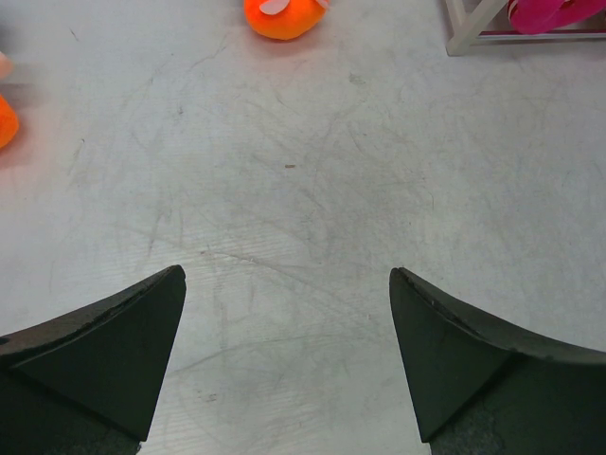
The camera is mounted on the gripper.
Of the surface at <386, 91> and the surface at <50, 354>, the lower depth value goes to the surface at <50, 354>.
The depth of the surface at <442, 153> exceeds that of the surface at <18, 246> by 8.7 cm.
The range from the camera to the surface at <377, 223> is 38.6 cm.
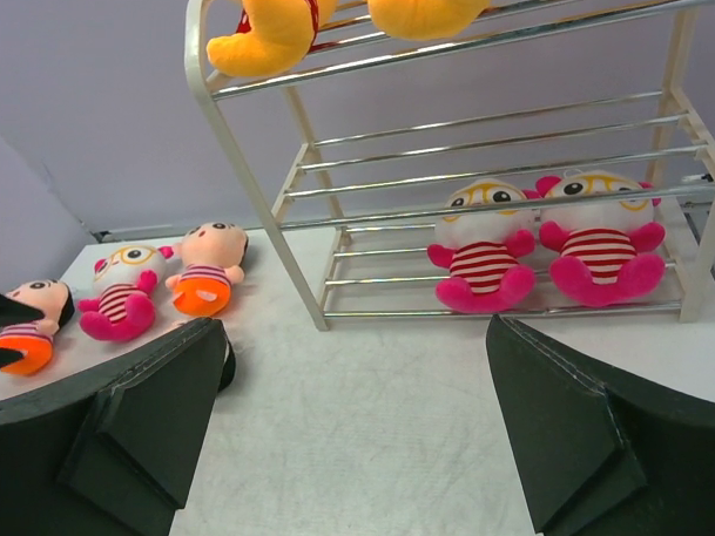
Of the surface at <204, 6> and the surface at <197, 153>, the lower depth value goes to the surface at <204, 6>.
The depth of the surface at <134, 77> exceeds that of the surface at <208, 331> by 57.3 cm.
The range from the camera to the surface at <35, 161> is 89.2 cm.
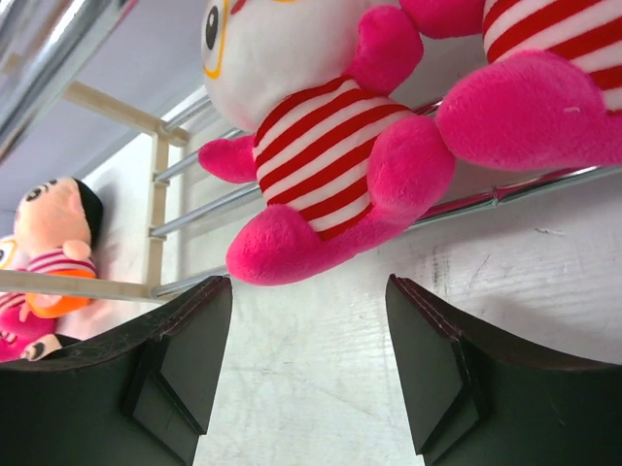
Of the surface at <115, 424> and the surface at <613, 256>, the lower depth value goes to the surface at <115, 424>.
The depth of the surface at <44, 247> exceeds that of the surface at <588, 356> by 29.0 cm.
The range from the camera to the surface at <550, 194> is 18.3 cm.
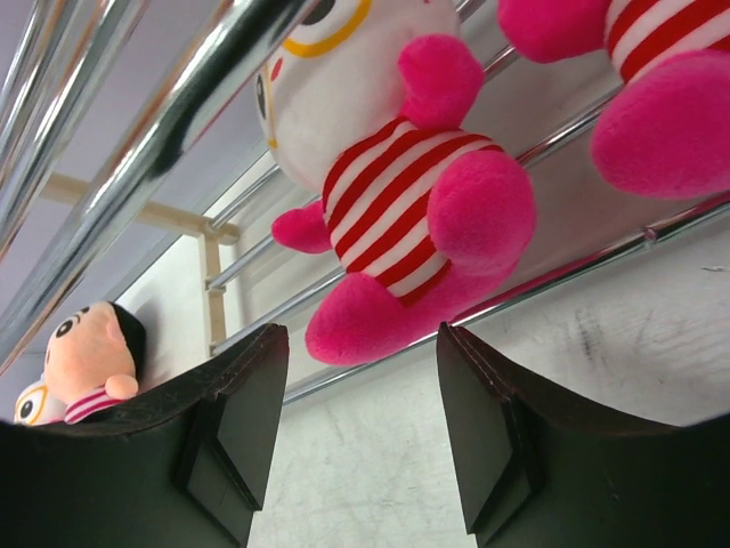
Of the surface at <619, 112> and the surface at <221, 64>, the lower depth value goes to the surface at <221, 64>.
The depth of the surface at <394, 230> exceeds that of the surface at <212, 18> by 11.2 cm.
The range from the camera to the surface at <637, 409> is 18.1 cm.
